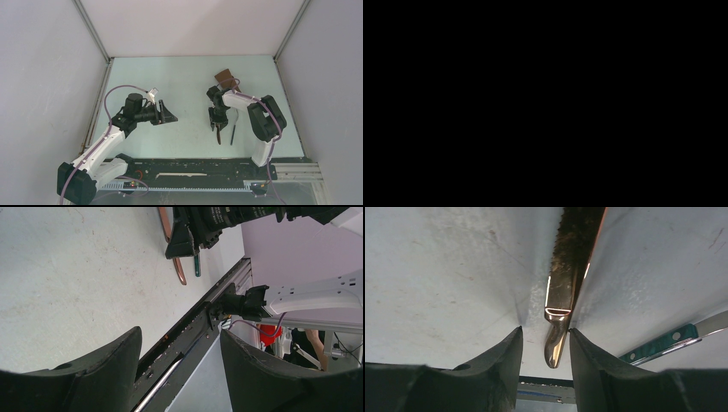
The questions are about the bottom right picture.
Distance from the claw tips to the knife at pixel column 560, row 292 is estimated at 0.046 meters.
